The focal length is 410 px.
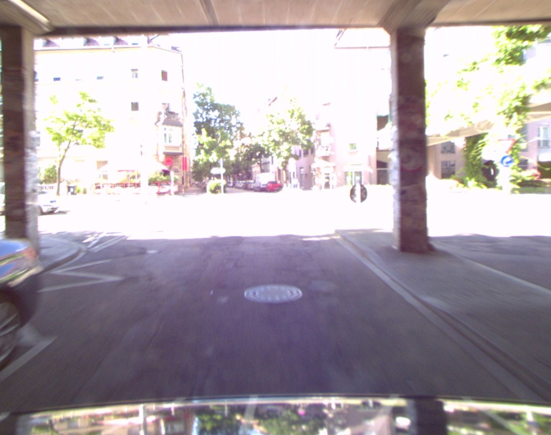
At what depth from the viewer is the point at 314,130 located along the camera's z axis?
4069cm

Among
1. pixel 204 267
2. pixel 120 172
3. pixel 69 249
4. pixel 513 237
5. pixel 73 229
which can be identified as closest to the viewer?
pixel 204 267

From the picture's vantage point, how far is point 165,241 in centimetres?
1159

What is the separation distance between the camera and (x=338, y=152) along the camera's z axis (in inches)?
1739

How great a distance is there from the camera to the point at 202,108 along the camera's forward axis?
59795 mm

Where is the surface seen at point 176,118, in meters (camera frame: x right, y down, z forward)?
(-11.23, -11.22, 45.38)

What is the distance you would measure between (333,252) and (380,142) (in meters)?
37.5

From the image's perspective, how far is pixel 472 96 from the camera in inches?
827

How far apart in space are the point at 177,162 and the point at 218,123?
552 inches

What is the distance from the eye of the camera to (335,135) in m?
44.0

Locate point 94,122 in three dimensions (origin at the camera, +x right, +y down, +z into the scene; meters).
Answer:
(-14.75, -7.72, 32.52)

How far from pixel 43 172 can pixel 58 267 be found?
4160 cm

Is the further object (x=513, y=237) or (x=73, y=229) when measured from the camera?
(x=73, y=229)

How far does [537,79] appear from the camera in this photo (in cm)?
1739

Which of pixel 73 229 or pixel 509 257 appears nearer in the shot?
pixel 509 257

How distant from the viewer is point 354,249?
925 cm

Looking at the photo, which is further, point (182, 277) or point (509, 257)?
point (509, 257)

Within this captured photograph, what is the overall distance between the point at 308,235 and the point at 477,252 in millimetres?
4407

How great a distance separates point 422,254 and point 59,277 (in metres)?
6.85

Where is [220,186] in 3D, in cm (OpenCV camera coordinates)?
(-534, -299, 3951)

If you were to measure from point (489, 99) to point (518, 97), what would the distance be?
7.72ft

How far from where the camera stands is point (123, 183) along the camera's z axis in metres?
38.2

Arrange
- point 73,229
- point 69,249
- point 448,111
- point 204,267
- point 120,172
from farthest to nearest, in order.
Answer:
point 120,172 > point 448,111 > point 73,229 > point 69,249 > point 204,267
